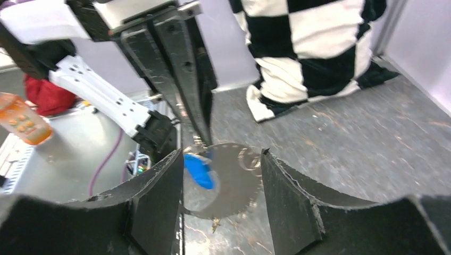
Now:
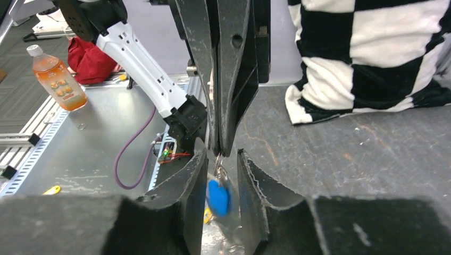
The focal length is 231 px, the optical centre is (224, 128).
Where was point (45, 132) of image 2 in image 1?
[11, 171]
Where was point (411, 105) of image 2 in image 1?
[357, 87]
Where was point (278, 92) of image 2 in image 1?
[240, 94]
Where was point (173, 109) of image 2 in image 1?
[138, 127]
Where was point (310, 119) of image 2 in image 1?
[272, 114]
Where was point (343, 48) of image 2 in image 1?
[287, 46]
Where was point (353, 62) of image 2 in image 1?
[299, 57]
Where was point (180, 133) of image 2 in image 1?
[149, 148]
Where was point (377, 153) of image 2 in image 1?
[335, 135]
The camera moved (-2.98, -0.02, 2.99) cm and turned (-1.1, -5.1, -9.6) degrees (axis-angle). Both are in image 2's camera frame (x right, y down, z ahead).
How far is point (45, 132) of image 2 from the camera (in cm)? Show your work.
In image 1: (11, 171)
Lens distortion: small
With the camera's turn undone = (11, 171) rotated by (1.1, 5.1, 9.6) degrees = (43, 132)
Disparity in x = 43 - 45 = -2 px, too small to triangulate
Depth ≈ 68.1 cm
